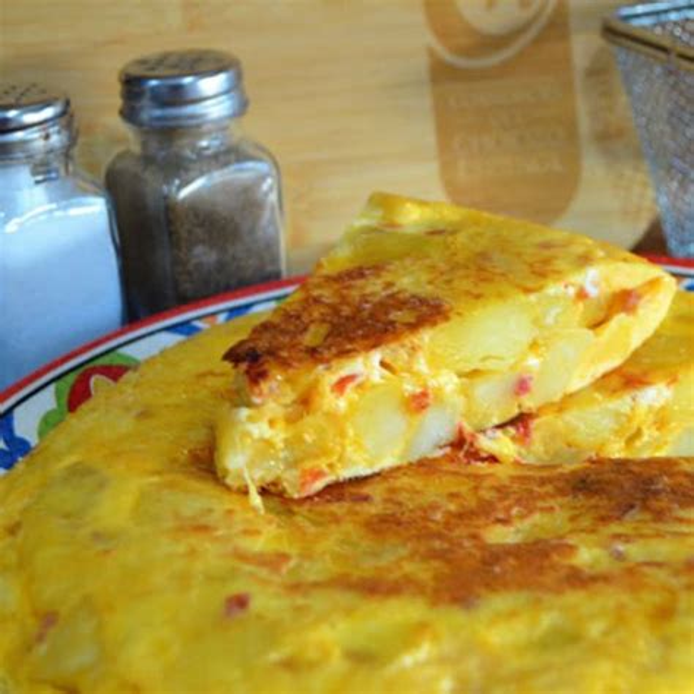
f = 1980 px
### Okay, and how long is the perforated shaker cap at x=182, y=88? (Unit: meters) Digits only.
0.039

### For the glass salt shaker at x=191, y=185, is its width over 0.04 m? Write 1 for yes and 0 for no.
1

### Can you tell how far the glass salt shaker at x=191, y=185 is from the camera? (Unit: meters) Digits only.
0.652

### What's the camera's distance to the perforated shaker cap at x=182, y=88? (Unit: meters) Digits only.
0.635

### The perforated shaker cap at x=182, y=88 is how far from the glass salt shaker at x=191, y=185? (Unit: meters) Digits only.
0.034

